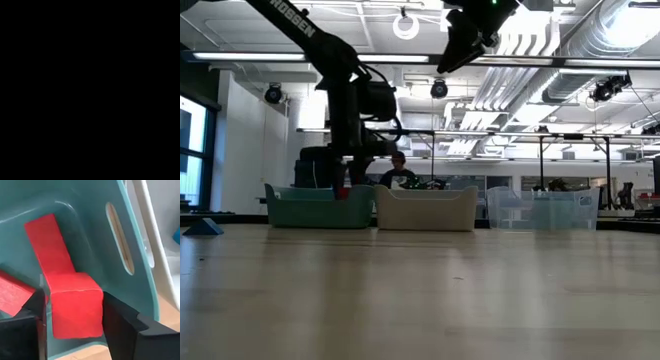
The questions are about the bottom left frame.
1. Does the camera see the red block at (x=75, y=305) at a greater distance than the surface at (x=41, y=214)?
No
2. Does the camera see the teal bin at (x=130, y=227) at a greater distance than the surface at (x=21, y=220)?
No
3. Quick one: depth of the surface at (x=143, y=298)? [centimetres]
Roughly 10.3 centimetres from the viewpoint.
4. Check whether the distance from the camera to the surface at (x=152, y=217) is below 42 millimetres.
No
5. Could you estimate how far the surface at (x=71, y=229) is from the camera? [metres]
Roughly 0.155 metres from the viewpoint.
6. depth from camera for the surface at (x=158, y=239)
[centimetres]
The depth is 8.7 centimetres.
